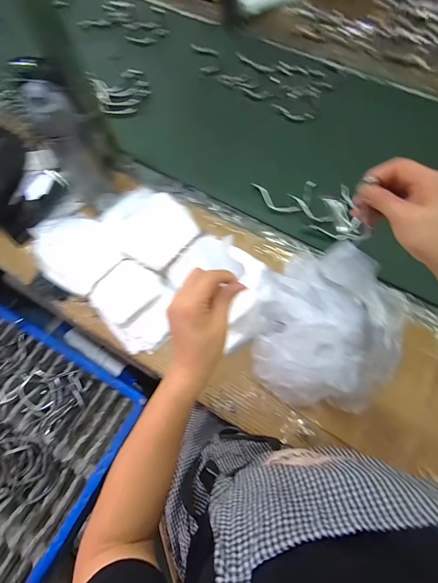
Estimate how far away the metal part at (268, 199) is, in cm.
58.9
